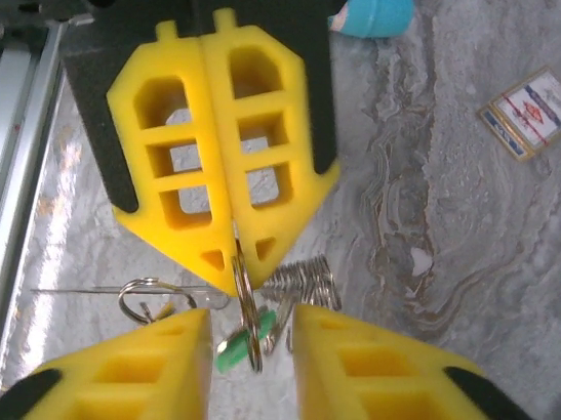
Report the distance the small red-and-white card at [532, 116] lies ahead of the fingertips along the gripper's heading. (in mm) 271
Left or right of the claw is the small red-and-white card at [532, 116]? right
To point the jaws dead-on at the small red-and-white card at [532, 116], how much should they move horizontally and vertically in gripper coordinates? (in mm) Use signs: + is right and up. [253, -32]
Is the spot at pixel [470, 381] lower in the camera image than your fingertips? yes
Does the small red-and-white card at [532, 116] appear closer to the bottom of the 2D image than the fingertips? no
